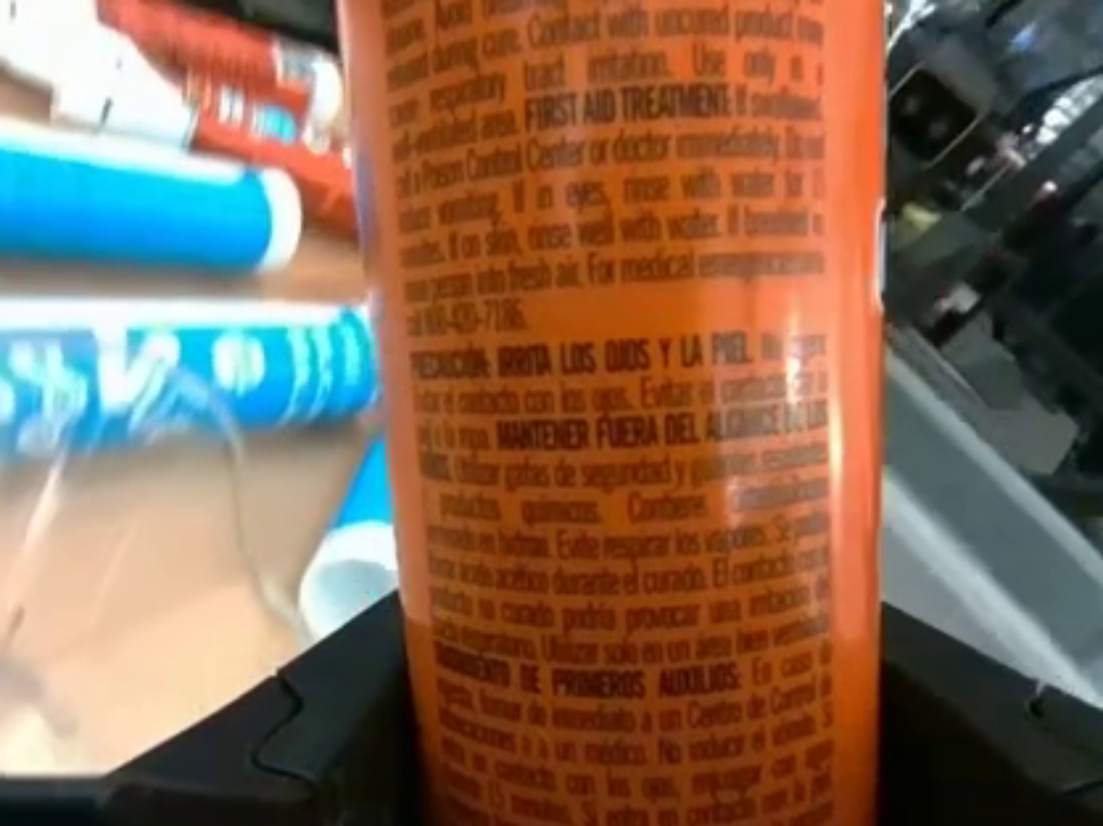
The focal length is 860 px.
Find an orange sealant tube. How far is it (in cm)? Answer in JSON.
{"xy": [621, 125], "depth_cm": 5.5}
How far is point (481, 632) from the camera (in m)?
0.066
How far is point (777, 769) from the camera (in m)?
0.064
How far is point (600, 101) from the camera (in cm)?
5.5
